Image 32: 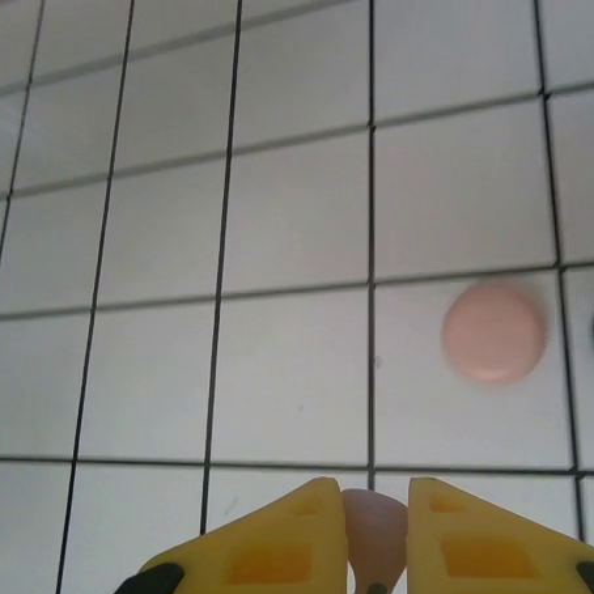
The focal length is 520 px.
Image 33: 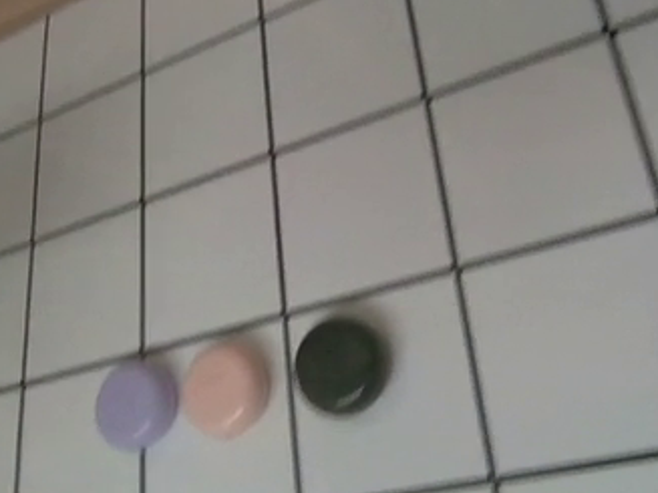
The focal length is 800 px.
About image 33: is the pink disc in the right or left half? left
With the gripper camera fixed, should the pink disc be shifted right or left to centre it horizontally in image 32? left
